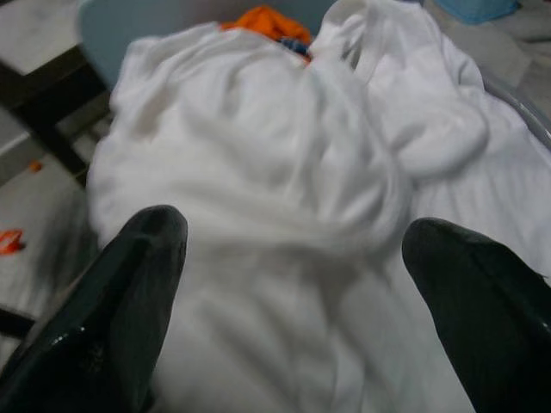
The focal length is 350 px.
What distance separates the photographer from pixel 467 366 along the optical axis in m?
0.07

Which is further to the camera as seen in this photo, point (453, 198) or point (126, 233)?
point (453, 198)

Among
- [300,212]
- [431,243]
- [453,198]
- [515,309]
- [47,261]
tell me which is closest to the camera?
[515,309]

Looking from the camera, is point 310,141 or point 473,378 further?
point 310,141

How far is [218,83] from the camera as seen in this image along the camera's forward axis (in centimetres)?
19.3

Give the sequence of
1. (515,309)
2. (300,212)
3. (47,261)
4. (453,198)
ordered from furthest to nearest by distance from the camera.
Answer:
1. (47,261)
2. (453,198)
3. (300,212)
4. (515,309)

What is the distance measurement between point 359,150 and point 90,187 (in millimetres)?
160

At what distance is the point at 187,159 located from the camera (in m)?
0.17

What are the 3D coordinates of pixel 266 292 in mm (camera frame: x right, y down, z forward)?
(-5, 38, 155)

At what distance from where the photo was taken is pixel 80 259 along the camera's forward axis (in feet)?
2.84

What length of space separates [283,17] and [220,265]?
0.26 metres

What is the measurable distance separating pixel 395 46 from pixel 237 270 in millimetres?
234

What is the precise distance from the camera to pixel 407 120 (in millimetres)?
217

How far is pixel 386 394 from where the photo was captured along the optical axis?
0.502 ft

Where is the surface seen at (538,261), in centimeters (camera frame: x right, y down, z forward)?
(13.6, 2.9, 18.3)

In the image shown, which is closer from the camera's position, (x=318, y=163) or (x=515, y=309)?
(x=515, y=309)

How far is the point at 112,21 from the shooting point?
31.7cm

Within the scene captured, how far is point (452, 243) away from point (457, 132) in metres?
0.15

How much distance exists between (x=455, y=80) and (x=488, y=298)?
0.832ft

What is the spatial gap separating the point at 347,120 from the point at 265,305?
0.321 feet

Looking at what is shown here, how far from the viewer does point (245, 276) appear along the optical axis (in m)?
0.16

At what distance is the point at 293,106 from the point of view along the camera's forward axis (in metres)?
0.18

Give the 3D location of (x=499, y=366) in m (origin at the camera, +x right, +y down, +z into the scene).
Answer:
(0.042, 0.030, 0.065)
